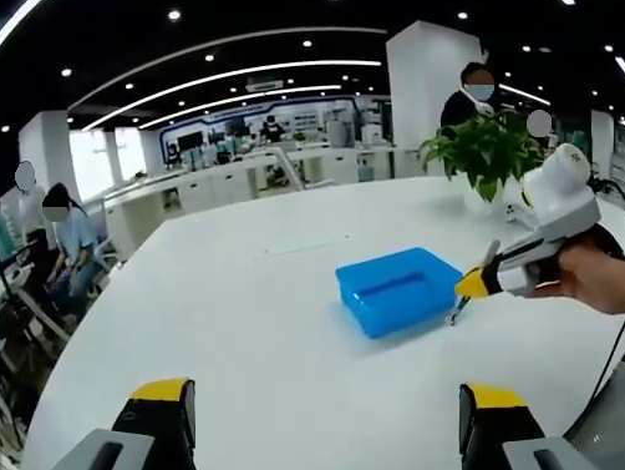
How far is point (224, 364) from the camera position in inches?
12.24

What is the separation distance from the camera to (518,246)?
0.218m

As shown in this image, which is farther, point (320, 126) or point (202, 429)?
point (320, 126)

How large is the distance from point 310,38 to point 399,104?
1.748 meters

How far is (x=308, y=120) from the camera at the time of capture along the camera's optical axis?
16.830 feet

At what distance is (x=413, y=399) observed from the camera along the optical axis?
228mm

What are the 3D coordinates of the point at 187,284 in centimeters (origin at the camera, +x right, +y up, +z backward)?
(-27.7, -10.5, -52.3)

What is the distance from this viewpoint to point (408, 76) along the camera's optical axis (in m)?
2.858

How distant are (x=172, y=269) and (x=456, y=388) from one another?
65.0cm

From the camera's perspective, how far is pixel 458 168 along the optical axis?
2.181 feet

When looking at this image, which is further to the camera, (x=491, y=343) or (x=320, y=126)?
(x=320, y=126)

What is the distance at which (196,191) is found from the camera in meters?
2.603

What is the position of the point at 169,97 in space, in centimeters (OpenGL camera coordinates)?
(-311.9, 302.4, -452.9)

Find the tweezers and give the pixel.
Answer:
[455,312]

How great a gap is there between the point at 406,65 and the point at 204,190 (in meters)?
2.972

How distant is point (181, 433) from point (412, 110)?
3.687 meters

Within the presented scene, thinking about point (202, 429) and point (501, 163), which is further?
point (501, 163)

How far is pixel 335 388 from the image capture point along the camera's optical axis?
0.262m
